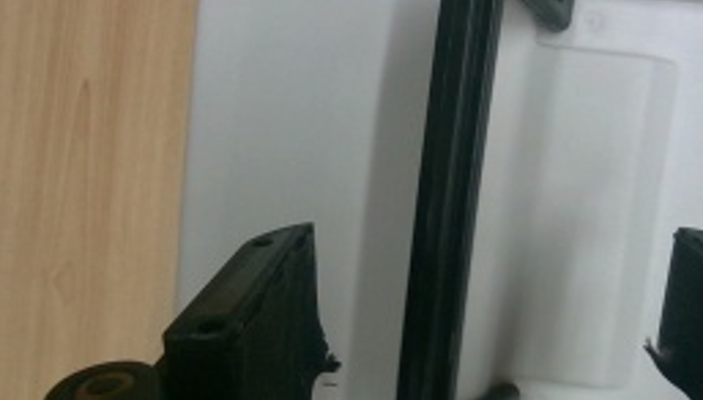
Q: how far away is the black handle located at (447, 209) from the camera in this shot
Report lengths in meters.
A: 0.103
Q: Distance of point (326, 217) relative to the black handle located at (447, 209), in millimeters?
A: 49
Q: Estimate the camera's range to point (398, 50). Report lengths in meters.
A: 0.144
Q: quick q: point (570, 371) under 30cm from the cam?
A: Yep.
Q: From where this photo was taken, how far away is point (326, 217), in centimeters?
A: 14.7
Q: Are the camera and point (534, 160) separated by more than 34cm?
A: Nope.
